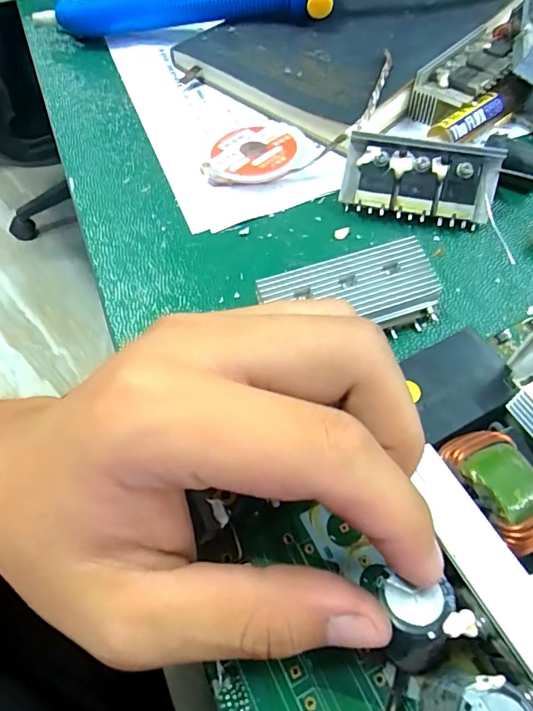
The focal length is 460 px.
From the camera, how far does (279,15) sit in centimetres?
29.8

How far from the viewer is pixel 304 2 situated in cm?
29.2

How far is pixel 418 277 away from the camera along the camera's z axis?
18.9 centimetres

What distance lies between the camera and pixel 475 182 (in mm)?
211

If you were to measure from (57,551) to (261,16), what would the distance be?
13.04 inches

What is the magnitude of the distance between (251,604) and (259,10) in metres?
0.341

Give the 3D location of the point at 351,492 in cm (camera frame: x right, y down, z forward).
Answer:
(1.6, 2.6, 8.8)

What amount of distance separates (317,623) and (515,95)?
28.6 cm

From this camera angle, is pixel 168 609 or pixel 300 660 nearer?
pixel 168 609

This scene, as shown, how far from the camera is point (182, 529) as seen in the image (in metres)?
0.111

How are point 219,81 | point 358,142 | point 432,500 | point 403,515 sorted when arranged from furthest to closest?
1. point 219,81
2. point 358,142
3. point 432,500
4. point 403,515

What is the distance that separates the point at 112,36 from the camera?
1.036 feet

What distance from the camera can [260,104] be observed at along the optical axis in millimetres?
268

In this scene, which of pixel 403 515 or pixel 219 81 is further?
pixel 219 81

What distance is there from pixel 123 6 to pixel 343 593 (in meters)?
0.360

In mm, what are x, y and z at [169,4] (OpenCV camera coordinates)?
(-61, -223, 294)

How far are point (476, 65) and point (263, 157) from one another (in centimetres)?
13.0

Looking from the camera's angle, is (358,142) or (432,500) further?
(358,142)

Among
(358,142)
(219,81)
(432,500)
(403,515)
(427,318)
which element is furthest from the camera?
(219,81)

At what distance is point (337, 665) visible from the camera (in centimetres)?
12.8

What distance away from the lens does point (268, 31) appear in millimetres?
298

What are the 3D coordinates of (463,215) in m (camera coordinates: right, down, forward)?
(0.091, -0.064, 0.214)

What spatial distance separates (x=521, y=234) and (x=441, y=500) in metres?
0.158
